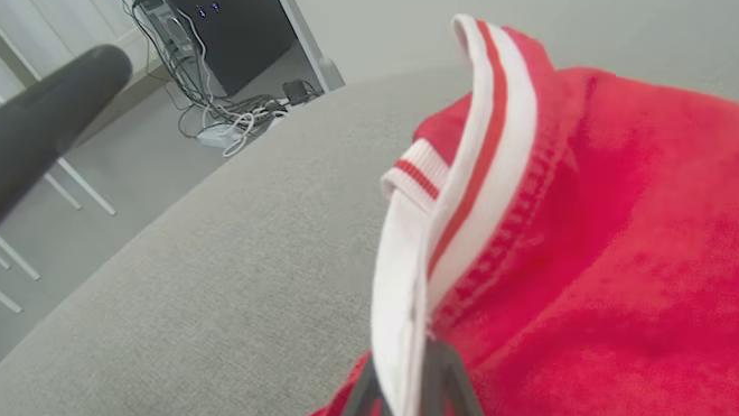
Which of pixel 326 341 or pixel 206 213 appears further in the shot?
pixel 206 213

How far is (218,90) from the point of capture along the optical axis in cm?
197.0

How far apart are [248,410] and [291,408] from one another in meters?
0.025

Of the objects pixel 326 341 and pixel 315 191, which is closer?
pixel 326 341

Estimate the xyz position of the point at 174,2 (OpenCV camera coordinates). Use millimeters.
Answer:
(-594, -612, 1828)

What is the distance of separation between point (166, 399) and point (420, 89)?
308mm

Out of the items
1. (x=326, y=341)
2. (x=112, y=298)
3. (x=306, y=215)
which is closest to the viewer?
(x=326, y=341)

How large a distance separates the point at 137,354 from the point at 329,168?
0.177m

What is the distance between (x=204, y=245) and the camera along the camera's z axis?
39.7 cm

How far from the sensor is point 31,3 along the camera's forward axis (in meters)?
2.451

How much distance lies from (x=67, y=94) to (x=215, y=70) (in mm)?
1887

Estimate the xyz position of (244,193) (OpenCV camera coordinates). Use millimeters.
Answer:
(-99, -10, 445)

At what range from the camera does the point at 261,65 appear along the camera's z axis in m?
2.048

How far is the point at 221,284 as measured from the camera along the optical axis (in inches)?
13.09

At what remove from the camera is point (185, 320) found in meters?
0.321

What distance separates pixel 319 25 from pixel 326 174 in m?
0.756

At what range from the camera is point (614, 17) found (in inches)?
27.05

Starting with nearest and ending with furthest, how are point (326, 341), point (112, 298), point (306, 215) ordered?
1. point (326, 341)
2. point (306, 215)
3. point (112, 298)

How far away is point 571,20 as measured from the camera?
731 mm

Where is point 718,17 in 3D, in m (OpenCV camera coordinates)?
(0.372, -0.203, 0.604)

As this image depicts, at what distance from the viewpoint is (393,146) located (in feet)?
1.238

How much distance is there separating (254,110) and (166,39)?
0.390 m
